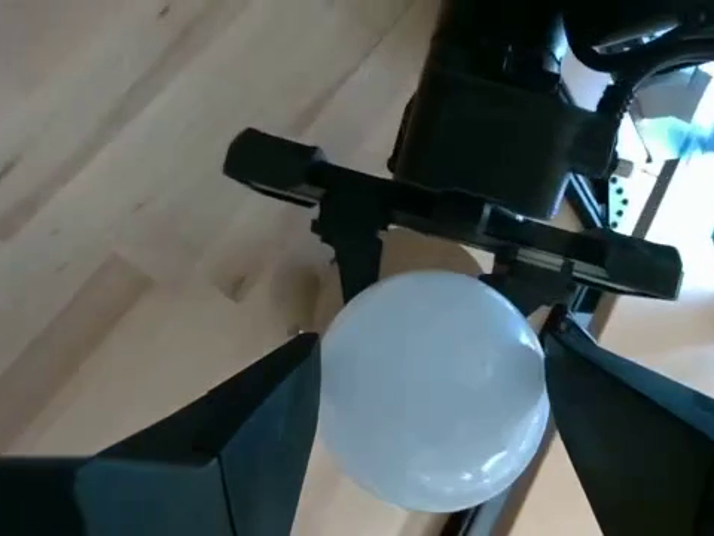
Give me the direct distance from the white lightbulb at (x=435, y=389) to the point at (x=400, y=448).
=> 0.015 meters
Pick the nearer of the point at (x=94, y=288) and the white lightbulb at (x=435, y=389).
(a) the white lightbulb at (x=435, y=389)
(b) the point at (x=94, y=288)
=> a
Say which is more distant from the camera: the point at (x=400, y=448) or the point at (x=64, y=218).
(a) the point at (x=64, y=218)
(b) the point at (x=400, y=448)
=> a
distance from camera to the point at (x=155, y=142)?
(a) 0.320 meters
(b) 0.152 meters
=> a
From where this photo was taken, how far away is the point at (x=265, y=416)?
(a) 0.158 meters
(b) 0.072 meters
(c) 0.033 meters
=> b
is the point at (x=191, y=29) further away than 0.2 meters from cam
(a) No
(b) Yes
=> b
